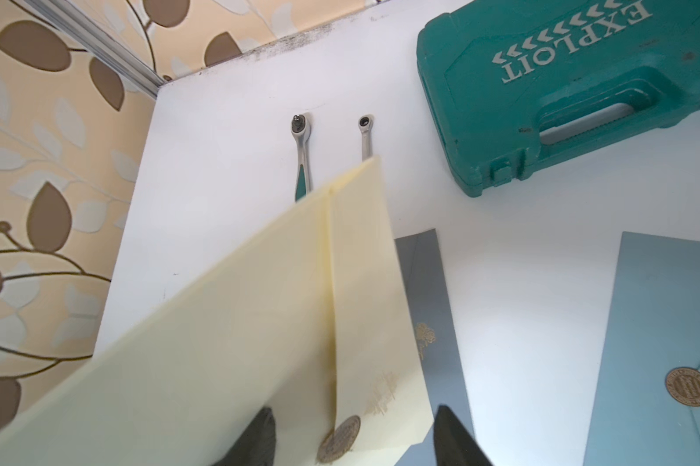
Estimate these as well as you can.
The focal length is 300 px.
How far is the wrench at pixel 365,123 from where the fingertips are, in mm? That's about 380 millimeters.
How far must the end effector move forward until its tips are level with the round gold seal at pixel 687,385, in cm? Roughly 10.0 centimeters.
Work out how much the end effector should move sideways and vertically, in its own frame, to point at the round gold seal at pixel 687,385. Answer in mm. The sideways and vertical offset from the gripper's axis to the round gold seal at pixel 687,385 is 255 millimeters to the right and 93 millimeters down.
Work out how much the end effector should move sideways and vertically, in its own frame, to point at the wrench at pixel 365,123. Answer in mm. The alignment correction needed for the wrench at pixel 365,123 in the end effector's frame is 17 millimeters to the right and 62 millimeters up.
